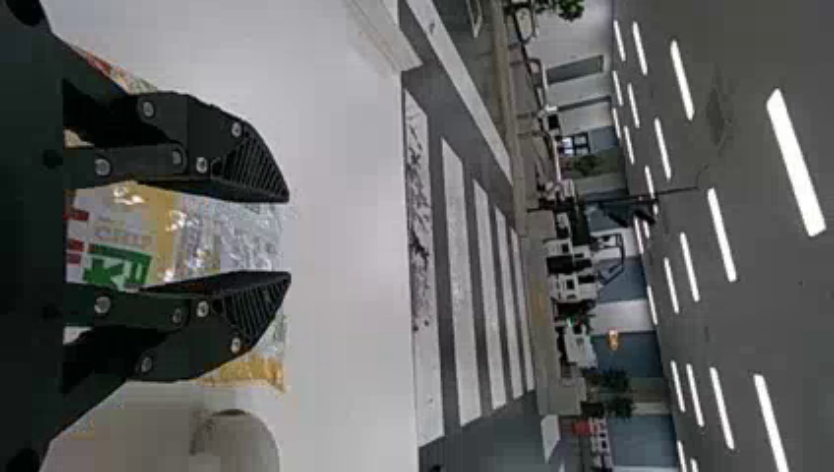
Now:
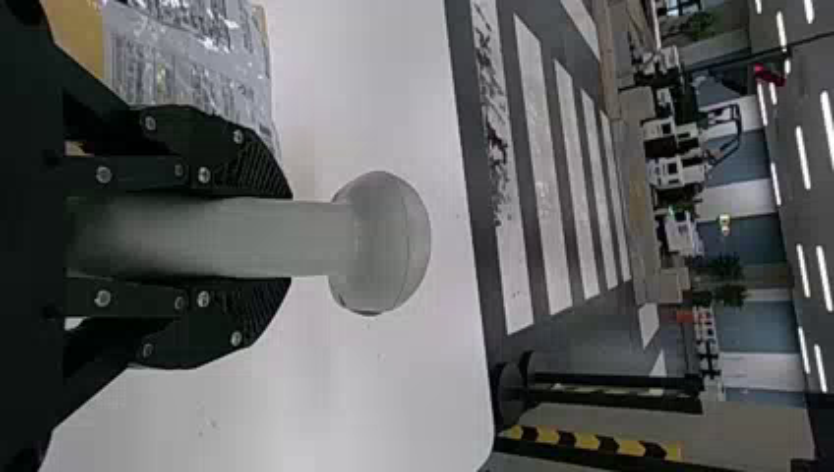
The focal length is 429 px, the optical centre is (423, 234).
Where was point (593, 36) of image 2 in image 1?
[506, 163]
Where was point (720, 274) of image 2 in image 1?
[611, 386]
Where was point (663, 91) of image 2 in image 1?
[562, 215]
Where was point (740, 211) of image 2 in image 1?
[626, 327]
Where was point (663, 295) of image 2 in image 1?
[564, 407]
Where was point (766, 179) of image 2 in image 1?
[644, 301]
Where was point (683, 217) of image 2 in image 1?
[580, 330]
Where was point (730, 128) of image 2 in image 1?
[615, 253]
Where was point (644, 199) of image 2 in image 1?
[546, 311]
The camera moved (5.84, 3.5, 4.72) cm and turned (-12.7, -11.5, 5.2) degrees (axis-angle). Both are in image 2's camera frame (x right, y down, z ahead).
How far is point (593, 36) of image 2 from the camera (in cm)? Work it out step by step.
In image 1: (506, 163)
Lens distortion: small
With the camera's turn undone = (506, 163) rotated by (12.7, 11.5, -5.2) degrees = (597, 39)
Parallax in x = 597 - 593 = 4 px, too small to triangulate
Depth by eye ≈ 575.7 cm
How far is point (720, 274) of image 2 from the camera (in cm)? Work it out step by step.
In image 1: (611, 386)
Lens distortion: small
With the camera's turn undone = (611, 386) rotated by (12.7, 11.5, -5.2) degrees = (722, 274)
Parallax in x = 722 - 720 = 2 px, too small to triangulate
Depth by eye ≈ 1205.5 cm
